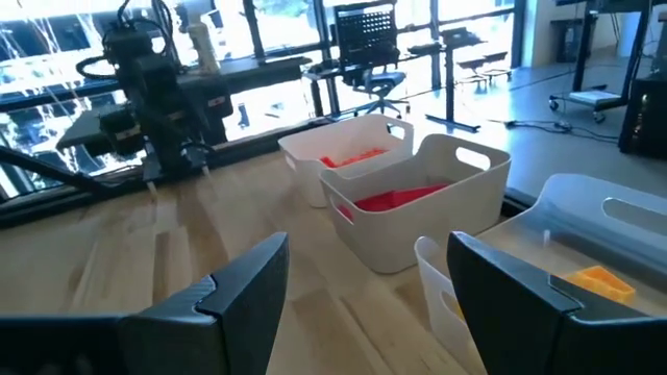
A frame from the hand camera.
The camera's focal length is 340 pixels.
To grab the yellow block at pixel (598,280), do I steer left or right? right
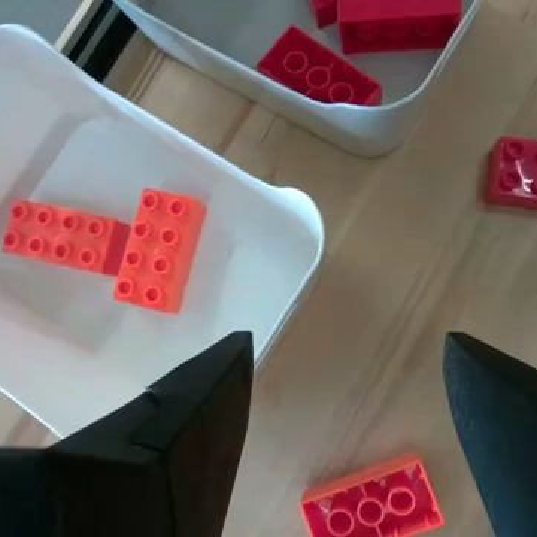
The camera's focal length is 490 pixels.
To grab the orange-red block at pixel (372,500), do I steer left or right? right
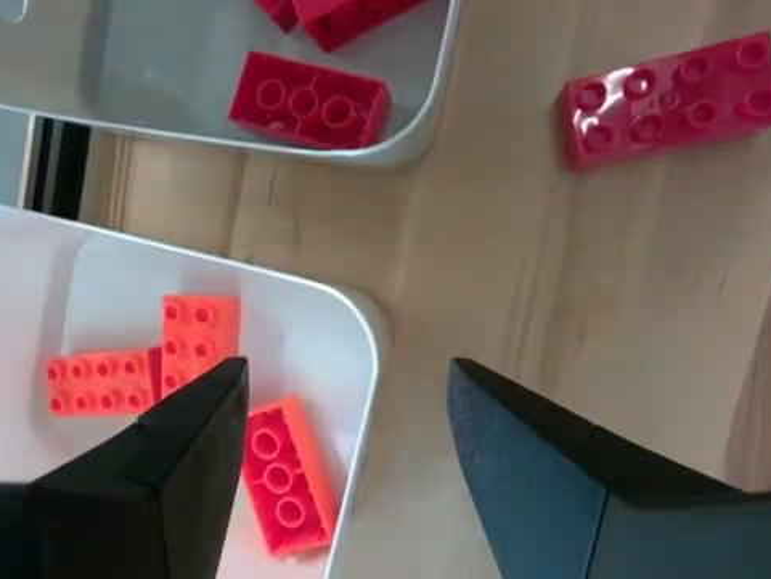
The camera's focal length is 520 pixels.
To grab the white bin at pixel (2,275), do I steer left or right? left
